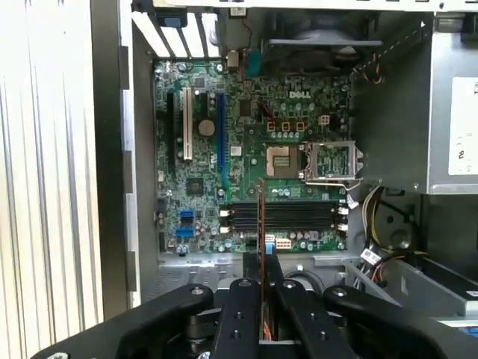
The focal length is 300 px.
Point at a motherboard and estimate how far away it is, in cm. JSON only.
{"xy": [229, 130], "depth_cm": 37.4}
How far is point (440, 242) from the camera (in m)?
0.36
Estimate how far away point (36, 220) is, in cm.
38.3
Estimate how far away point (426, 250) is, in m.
0.39
